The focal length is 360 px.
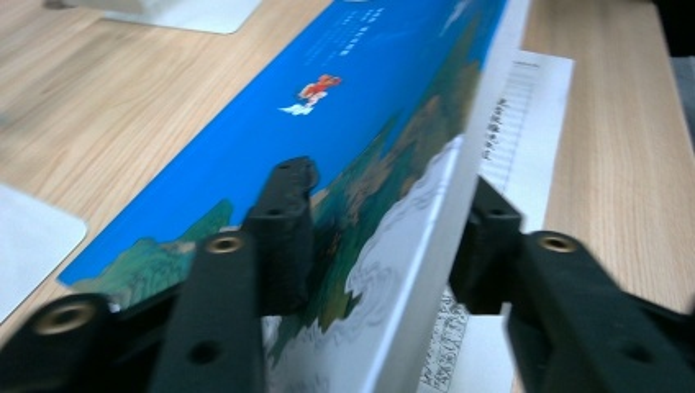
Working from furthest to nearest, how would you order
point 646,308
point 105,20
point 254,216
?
point 105,20, point 254,216, point 646,308

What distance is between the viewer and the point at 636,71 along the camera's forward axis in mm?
245

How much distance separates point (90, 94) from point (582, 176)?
0.324m

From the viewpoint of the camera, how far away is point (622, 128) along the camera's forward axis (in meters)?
0.214

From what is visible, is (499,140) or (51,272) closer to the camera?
(51,272)

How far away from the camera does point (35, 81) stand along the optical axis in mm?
264

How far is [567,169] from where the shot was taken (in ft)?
0.645

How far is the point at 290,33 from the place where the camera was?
28.9 cm

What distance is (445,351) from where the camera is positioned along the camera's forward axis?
0.474ft

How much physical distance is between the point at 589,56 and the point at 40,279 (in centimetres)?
36.4

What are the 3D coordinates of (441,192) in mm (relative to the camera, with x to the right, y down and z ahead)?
(20, -1, 76)

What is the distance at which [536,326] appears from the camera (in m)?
0.068

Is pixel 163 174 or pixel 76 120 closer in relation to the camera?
pixel 163 174

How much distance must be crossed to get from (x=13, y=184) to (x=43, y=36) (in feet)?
0.569

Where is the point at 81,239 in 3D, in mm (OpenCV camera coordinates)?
(-136, 22, 180)

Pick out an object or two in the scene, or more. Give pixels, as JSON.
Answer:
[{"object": "blue book", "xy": [369, 107]}]

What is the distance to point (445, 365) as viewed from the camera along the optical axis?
0.141 metres
